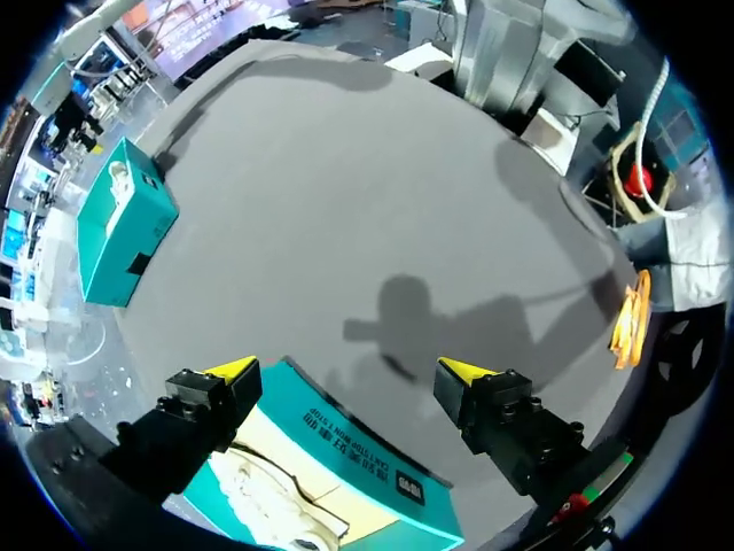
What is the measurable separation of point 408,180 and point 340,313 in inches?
9.44

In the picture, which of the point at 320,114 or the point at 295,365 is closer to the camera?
the point at 295,365

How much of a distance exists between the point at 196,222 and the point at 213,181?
3.67 inches

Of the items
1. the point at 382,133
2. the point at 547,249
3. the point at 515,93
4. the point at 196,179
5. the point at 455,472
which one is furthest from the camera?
the point at 515,93

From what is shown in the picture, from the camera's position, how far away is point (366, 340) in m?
0.339

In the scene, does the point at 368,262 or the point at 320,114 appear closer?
the point at 368,262

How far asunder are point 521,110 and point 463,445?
0.989 m

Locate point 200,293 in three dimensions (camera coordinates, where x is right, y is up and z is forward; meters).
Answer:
(-0.296, -0.034, 0.380)

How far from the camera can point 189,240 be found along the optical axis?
0.403 m

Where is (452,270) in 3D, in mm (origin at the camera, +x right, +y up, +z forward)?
(137, 7, 343)

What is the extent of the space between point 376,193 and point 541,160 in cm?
36.9

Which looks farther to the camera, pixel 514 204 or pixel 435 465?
pixel 514 204

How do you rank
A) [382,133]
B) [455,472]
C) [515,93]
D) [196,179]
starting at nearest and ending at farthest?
[455,472] < [382,133] < [196,179] < [515,93]

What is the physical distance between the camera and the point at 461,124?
15.20 inches

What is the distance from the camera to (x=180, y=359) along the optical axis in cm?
36.2

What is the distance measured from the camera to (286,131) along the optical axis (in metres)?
0.423

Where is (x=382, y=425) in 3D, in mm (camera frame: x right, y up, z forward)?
(34, -225, 313)

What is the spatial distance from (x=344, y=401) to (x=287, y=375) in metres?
0.093

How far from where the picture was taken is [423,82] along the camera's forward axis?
41.7 cm

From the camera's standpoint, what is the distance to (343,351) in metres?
0.339

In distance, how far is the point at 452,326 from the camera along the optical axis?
32.9 cm

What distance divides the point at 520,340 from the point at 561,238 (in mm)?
208

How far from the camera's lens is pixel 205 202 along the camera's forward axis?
0.414 meters
